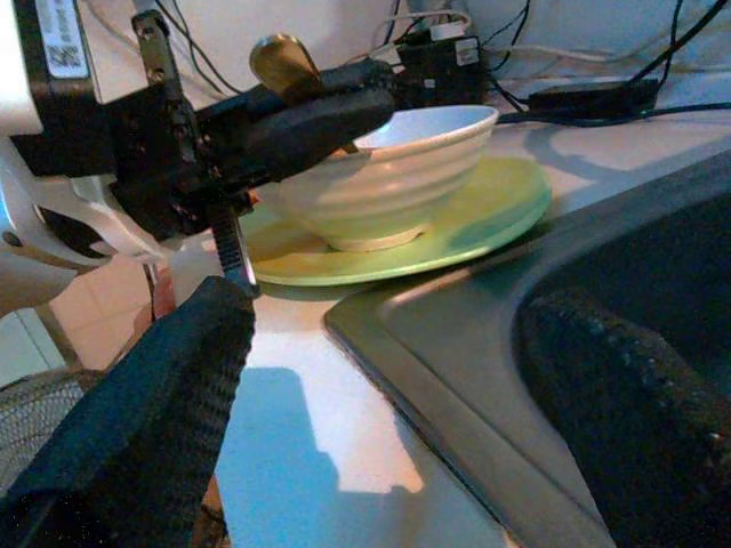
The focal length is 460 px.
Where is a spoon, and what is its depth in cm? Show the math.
Location: (286, 64)
Opposite edges: (268, 36), (301, 102)
Size in pixels = √((301 - 268)² + (102 - 36)²) = 74 px
Physical size ≈ 2.6 cm
Distance = focal length · physical size / size in pixels = 460 · 2.6 / 74 = 16.2 cm
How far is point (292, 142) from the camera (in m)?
0.173
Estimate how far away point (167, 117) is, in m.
0.154
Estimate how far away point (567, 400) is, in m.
0.085
